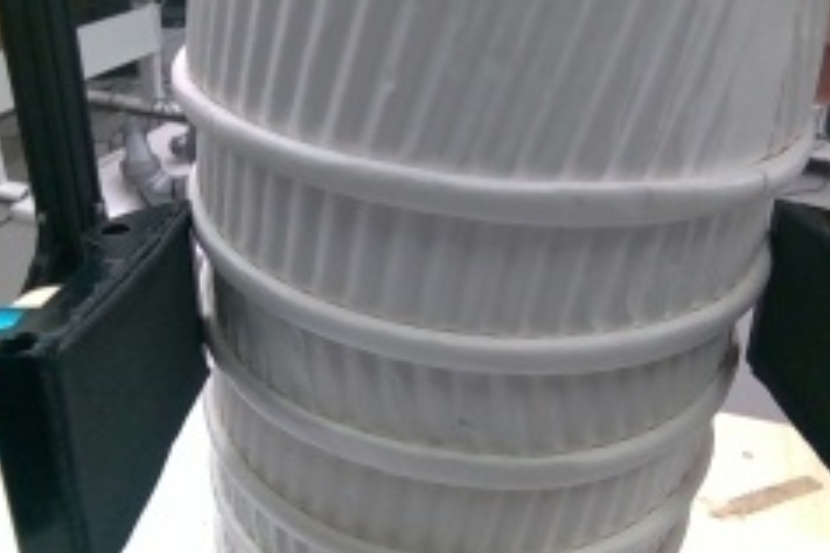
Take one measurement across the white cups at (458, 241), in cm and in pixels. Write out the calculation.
True span ≈ 6.0 cm
Edge pixels: (201, 241), (765, 241)
Apparent span = 765 - 201 = 564 px
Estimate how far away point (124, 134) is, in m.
2.169
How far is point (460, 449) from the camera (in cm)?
7.5
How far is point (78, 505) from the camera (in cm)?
7.0
